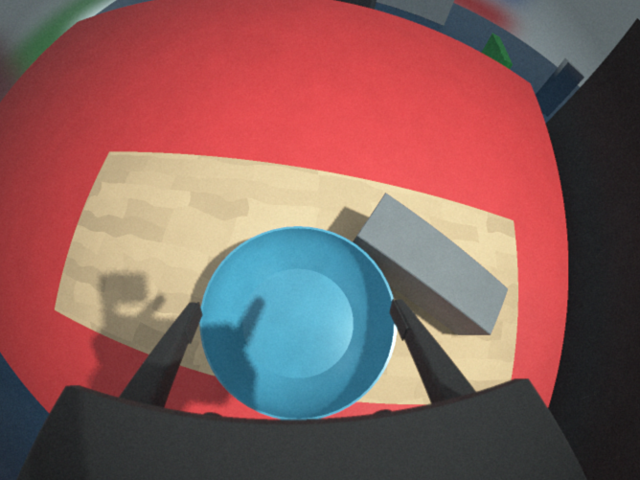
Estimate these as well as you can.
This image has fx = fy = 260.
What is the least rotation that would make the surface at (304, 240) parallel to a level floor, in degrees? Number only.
62
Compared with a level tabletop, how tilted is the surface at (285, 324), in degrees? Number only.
0
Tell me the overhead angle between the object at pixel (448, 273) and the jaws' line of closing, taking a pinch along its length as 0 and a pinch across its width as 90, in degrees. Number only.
37
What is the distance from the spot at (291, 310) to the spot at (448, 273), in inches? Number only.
5.5
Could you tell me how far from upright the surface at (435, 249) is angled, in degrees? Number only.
90
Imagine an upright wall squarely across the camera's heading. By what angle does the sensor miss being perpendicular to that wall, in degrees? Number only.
19
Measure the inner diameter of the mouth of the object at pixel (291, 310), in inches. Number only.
5.9
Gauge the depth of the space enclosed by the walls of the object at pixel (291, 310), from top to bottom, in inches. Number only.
1.6
